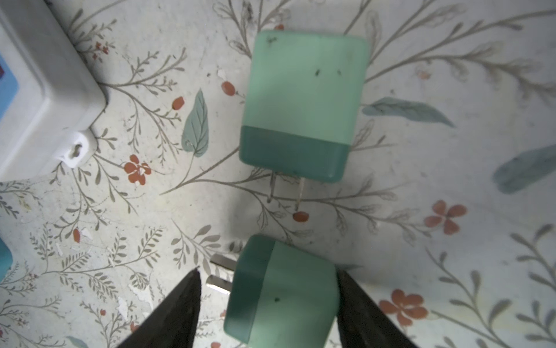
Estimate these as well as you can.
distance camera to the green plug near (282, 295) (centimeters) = 8.0
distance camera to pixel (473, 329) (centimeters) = 8.9
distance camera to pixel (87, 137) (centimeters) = 12.1
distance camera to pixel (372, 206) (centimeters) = 9.1
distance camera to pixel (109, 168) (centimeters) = 12.7
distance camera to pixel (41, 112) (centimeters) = 9.5
